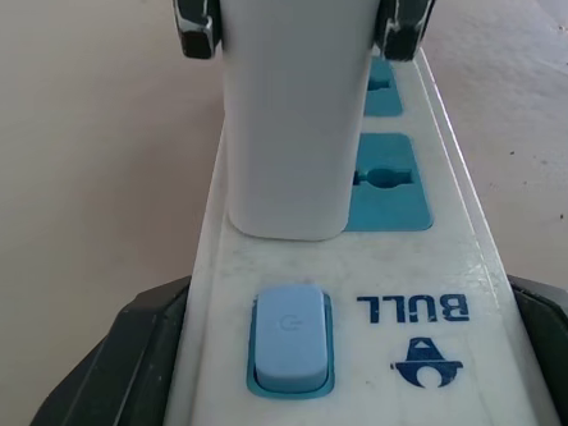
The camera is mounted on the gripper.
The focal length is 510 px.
Q1. Can I get the width of the switch?
A1. 13 mm

Q2. How far is the switch from the white charger?
A2. 39 mm

